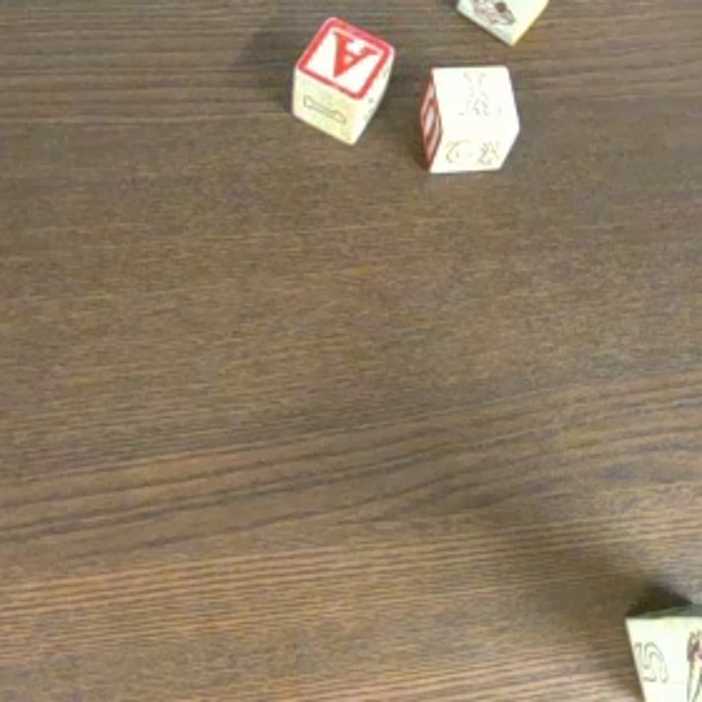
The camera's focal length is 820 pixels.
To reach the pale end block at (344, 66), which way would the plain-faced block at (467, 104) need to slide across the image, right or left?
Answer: Left.
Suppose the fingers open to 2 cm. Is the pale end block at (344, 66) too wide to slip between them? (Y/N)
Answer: Y.
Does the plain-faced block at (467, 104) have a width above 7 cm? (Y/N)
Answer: N.
